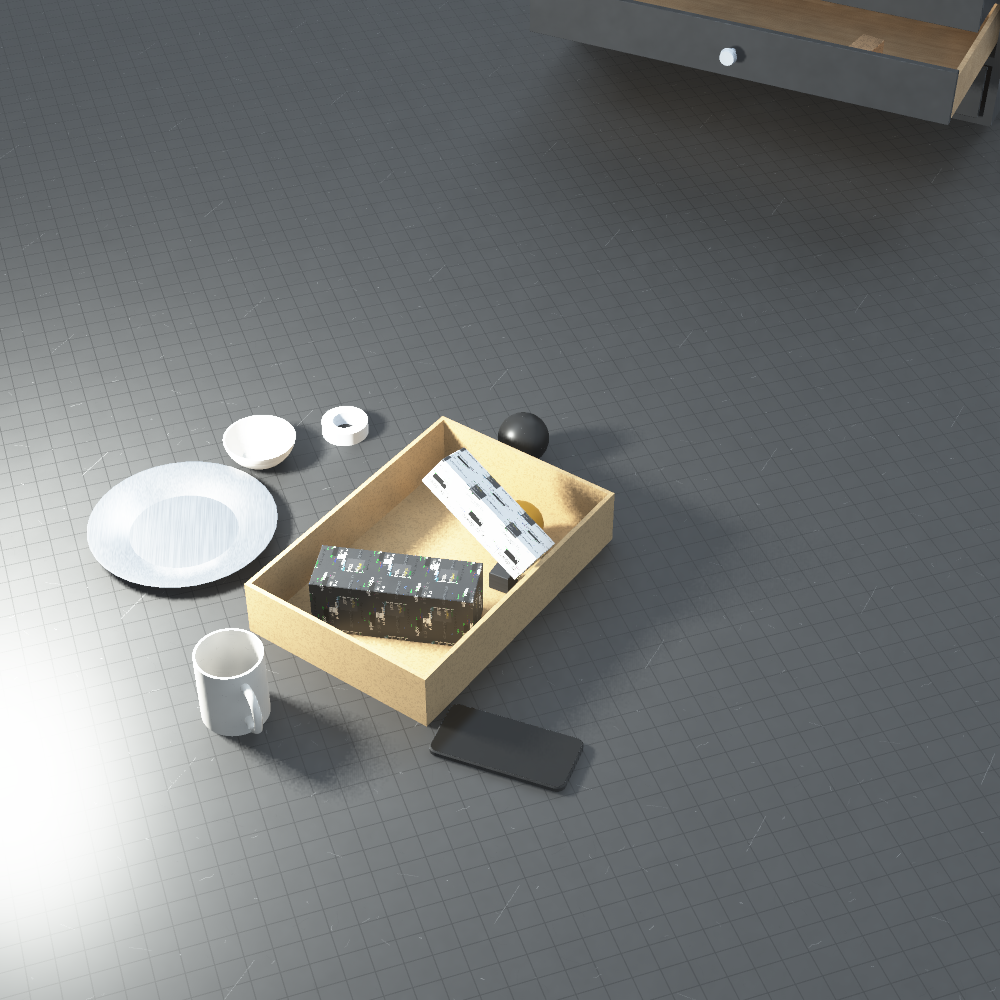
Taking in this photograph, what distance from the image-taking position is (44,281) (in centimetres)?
270.5

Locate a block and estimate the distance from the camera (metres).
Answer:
(501, 579), 2.190 metres

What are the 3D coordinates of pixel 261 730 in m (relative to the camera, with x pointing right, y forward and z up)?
(-0.258, 1.996, -0.250)

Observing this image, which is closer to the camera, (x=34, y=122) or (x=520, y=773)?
(x=520, y=773)

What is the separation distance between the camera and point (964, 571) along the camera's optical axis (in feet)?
7.336

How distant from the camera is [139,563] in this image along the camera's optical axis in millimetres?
2236

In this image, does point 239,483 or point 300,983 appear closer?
point 300,983

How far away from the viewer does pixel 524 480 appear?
230.9 cm

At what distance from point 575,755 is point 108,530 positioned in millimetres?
672

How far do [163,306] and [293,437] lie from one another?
408 millimetres

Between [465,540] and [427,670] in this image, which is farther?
[465,540]

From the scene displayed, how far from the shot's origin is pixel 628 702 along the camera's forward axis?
207.4cm

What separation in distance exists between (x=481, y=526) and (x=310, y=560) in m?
0.218

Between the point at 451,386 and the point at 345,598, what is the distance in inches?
19.49

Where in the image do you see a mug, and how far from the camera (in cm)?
(234, 695), 199.4 cm

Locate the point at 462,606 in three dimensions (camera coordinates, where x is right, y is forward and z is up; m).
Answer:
(-0.043, 2.090, -0.121)

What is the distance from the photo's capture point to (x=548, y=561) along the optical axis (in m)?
2.147

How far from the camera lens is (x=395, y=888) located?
1881 millimetres

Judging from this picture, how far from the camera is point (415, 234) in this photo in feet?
9.184
